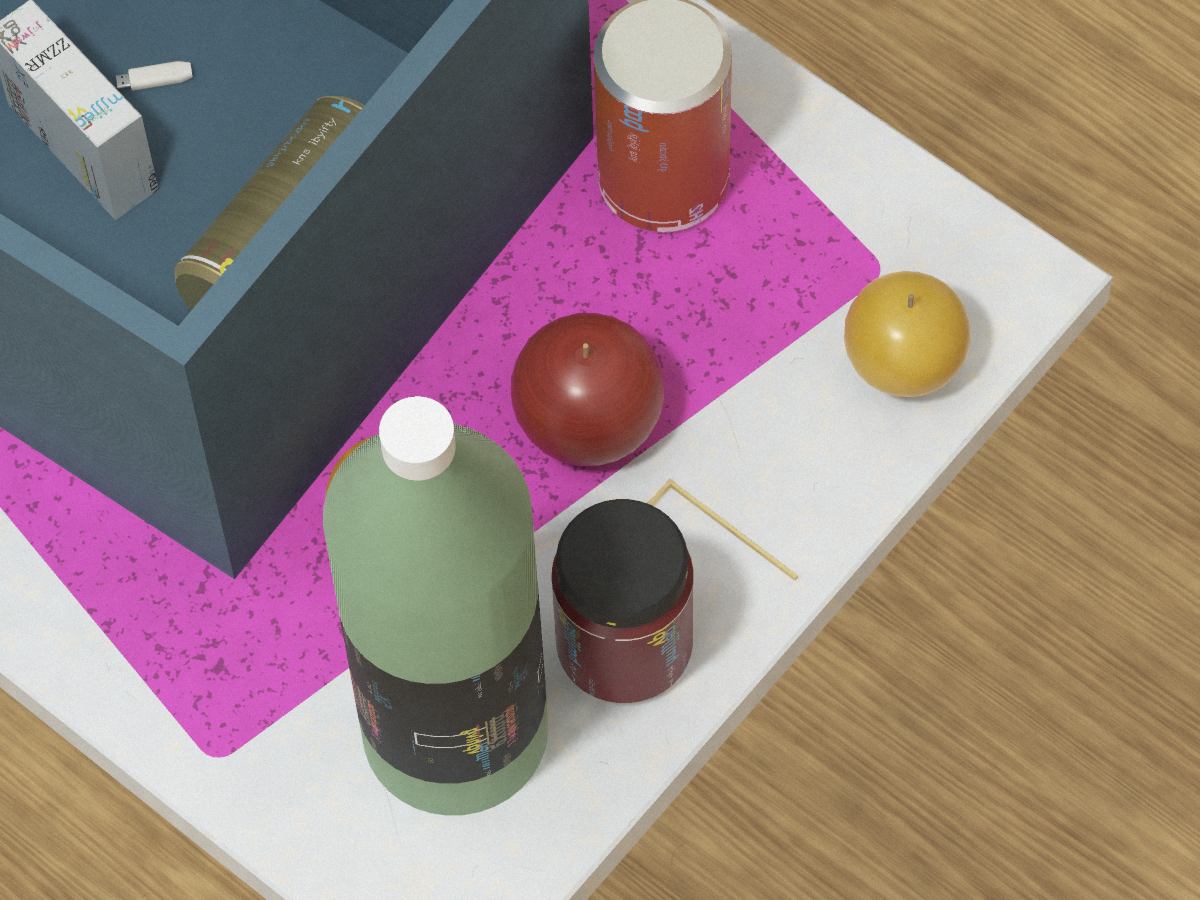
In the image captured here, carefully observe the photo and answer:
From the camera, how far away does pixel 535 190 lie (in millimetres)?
2007

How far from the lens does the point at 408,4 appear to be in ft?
6.62

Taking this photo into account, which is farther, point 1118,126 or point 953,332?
point 1118,126

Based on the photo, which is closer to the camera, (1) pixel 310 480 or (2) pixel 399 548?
(2) pixel 399 548

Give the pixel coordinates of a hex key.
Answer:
(722, 524)

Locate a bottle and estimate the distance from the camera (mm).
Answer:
(439, 610), 1671 mm

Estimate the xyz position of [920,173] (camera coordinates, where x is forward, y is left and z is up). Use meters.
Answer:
(2.028, -0.162, 0.139)

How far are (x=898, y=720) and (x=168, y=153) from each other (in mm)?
949

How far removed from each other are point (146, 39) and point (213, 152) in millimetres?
78

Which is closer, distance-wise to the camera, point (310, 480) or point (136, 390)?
point (136, 390)

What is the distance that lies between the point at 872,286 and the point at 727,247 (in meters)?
0.10

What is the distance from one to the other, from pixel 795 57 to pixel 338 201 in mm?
1313

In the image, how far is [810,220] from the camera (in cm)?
201.7

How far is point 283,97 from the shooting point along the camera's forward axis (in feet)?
6.73

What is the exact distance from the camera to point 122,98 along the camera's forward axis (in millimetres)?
1967

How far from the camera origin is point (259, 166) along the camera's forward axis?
2033 mm

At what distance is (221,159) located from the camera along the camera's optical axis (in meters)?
2.04

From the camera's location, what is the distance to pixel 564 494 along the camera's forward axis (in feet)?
6.40

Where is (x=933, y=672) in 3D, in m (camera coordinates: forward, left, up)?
(2.830, -0.235, -0.157)
